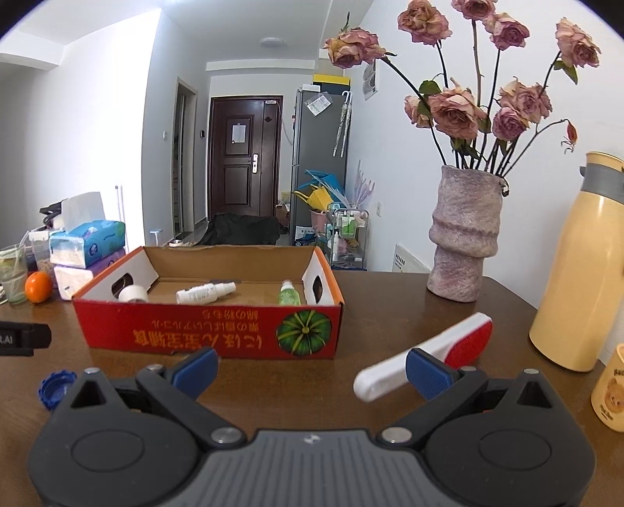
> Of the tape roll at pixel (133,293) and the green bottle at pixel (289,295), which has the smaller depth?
the tape roll
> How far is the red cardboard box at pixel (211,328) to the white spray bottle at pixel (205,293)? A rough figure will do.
14 centimetres
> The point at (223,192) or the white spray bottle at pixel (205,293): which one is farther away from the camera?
the point at (223,192)
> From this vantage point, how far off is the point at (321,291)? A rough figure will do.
39 centimetres
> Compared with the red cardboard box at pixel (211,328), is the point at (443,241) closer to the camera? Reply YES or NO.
NO
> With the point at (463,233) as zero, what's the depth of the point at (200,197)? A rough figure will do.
376 centimetres
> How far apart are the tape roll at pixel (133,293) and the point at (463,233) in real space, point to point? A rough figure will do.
52 centimetres
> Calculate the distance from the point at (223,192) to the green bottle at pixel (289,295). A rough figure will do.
456 centimetres
